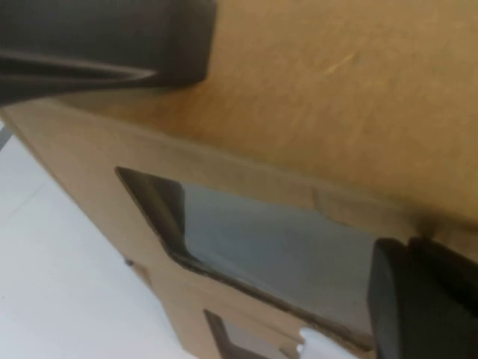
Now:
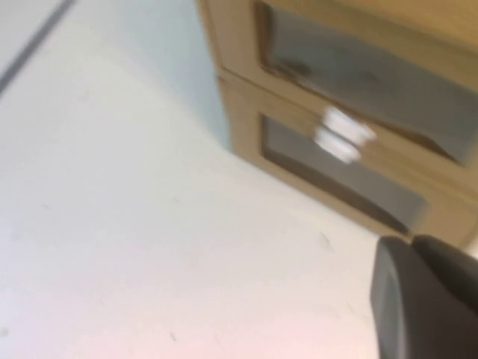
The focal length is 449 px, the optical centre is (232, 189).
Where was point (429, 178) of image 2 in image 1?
out of view
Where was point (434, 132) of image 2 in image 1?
out of view
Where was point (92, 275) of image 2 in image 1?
out of view
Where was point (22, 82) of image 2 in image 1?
out of view
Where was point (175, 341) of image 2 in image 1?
out of view
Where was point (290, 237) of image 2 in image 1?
out of view
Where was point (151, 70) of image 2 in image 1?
[81, 230]
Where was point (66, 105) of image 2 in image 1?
out of view
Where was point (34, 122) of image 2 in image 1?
out of view
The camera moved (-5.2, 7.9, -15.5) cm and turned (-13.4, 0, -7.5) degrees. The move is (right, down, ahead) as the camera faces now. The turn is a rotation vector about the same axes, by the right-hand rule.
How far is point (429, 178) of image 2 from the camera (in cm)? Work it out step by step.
Same point in image 1: out of view, so can't triangulate
Depth ≈ 36.2 cm
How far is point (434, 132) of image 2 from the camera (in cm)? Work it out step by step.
Same point in image 1: out of view, so can't triangulate
Depth ≈ 32.1 cm
